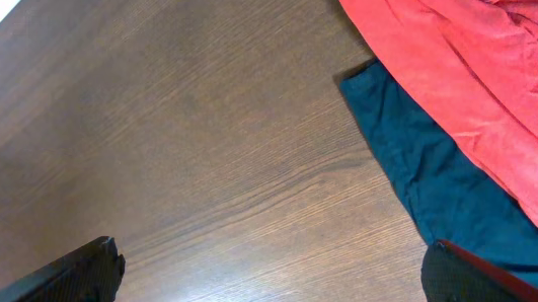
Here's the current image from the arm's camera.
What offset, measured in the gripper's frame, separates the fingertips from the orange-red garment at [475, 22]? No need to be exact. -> 6 inches to the right / 2 inches up / 8 inches forward.
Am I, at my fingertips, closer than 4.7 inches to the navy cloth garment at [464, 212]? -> No.
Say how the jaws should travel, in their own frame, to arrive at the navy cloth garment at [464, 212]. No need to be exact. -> 7 inches to the right / 5 inches down / 7 inches forward.
